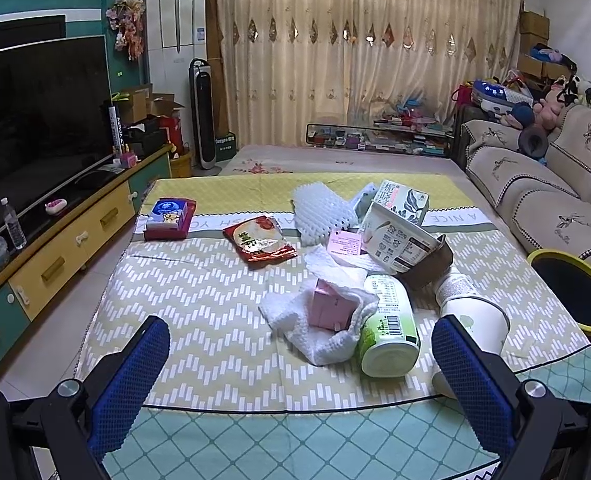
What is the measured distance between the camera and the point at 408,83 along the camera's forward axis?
8.566ft

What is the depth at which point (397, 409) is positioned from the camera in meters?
0.251

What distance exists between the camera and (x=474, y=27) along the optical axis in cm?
211.5

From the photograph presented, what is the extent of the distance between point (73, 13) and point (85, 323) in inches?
78.54

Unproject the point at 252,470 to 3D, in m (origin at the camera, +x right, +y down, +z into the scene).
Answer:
(-0.035, 0.185, 0.207)

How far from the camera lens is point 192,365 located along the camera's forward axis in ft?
0.960

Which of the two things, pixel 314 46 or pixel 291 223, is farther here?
pixel 314 46

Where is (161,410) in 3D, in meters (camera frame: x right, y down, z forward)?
(-0.122, 0.156, 0.246)

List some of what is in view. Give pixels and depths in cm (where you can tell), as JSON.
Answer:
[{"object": "foam net", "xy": [323, 215]}, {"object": "green-labelled bottle", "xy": [389, 327], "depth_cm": 26.6}, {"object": "table", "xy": [205, 306], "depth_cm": 36.1}, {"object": "tipped paper cup", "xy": [477, 312], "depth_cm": 26.8}, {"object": "carton", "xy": [398, 202]}, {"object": "big television", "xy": [1, 134]}]

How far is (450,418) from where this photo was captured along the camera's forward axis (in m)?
0.235

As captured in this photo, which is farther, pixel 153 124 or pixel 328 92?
pixel 328 92

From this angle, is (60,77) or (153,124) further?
(153,124)

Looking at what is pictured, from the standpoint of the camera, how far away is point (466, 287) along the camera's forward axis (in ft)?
1.036

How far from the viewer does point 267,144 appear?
3.006 m

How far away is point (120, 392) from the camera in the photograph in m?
0.072

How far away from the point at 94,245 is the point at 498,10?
367.9 cm

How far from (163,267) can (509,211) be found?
1.698 meters

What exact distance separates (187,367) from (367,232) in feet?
0.792
